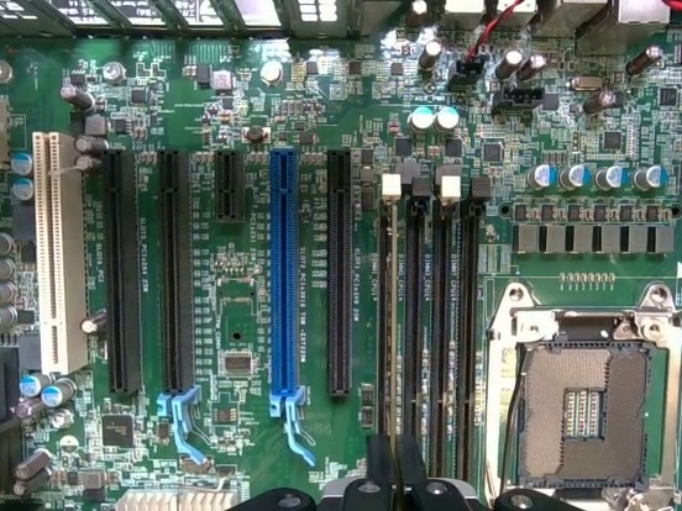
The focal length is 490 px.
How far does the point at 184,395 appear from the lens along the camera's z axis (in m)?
0.182

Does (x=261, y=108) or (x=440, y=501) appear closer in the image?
(x=440, y=501)

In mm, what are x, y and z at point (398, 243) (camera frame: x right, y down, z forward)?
(22, -4, 184)

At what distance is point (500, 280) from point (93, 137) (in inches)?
6.35

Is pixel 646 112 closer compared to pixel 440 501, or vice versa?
pixel 440 501

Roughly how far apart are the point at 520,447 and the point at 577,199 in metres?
0.100

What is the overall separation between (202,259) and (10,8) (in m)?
0.103

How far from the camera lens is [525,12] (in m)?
0.168

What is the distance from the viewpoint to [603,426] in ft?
0.611

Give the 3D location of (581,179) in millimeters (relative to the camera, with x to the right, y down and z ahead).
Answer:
(89, -28, 177)

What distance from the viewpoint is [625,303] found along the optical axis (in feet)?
0.608

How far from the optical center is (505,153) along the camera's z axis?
18.5 cm

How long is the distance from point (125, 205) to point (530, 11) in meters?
0.161

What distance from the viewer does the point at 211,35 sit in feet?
0.603

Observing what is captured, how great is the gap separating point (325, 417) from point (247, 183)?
9.6cm

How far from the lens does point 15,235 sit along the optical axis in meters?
0.185

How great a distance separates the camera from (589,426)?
18.7 centimetres

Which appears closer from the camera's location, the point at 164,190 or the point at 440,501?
the point at 440,501

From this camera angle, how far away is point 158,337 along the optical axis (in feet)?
0.621

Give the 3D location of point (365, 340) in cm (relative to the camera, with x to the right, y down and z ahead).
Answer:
(0.9, 3.3, 18.8)

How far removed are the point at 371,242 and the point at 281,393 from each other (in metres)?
0.066
